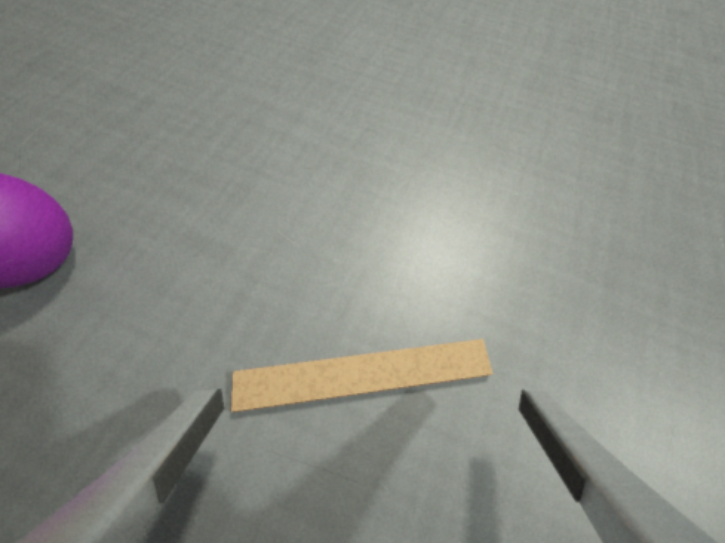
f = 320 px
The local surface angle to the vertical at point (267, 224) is 90°.
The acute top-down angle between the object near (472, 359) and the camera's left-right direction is 7°.
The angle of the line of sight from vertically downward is 26°.
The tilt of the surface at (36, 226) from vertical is 14°.
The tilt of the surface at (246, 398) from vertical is 90°.
